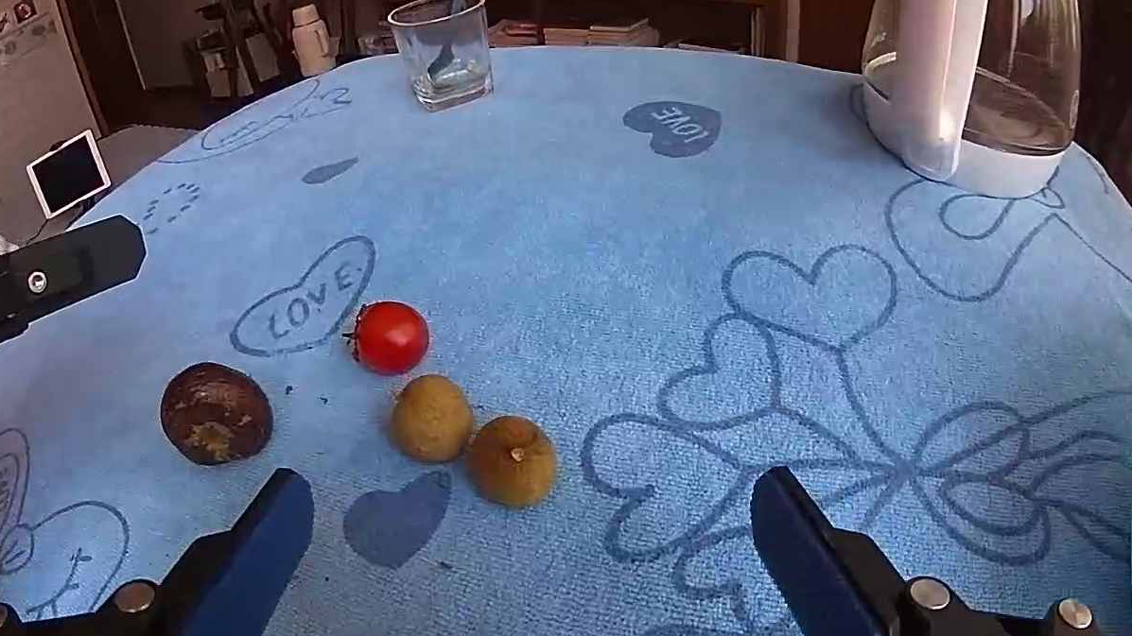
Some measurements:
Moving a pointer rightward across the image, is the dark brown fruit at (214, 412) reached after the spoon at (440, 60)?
no
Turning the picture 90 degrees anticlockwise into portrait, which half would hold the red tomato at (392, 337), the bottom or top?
bottom
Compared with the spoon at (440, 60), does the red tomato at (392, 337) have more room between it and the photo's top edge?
yes
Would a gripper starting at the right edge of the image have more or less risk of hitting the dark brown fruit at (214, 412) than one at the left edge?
less
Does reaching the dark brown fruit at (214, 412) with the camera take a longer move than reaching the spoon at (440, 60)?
no
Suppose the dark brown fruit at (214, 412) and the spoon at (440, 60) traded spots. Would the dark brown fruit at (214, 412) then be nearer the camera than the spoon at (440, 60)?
no
